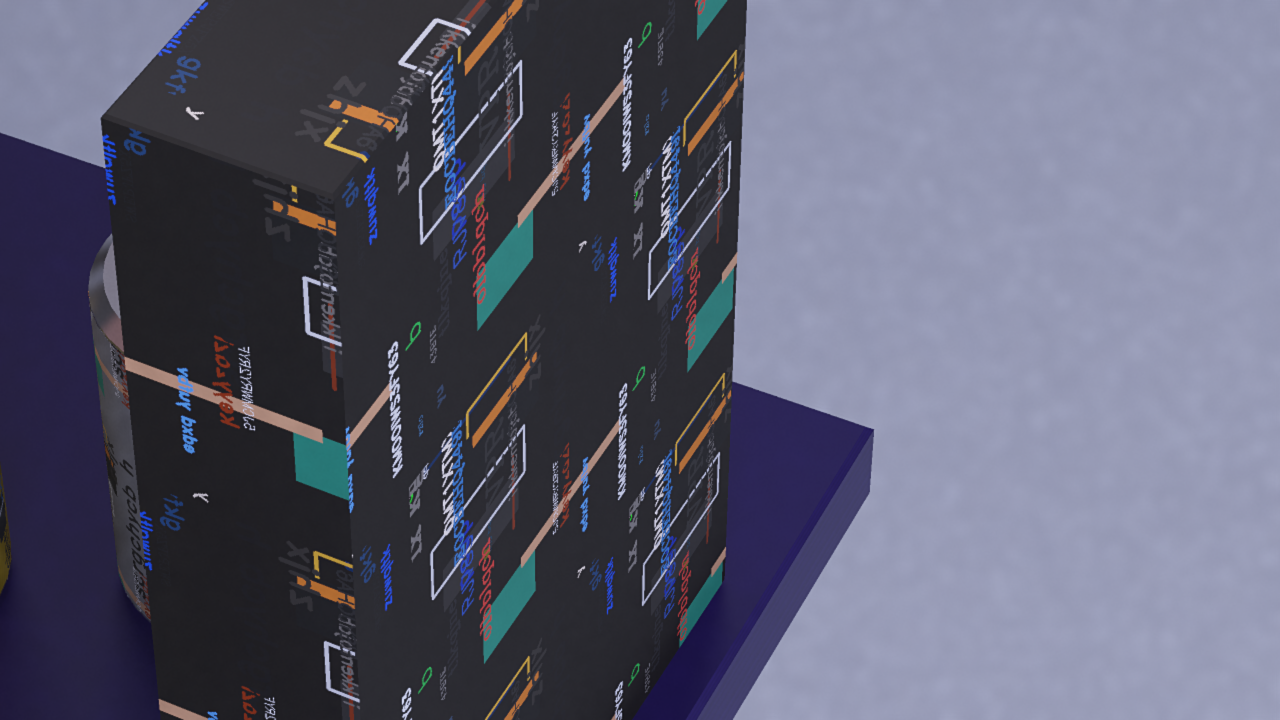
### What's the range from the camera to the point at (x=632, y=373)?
104.4 centimetres

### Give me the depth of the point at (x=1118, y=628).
233.1 centimetres

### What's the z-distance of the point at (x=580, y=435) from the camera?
102.4 centimetres

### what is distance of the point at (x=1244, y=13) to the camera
270.0 centimetres

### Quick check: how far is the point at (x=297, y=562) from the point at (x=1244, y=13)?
185.2 centimetres

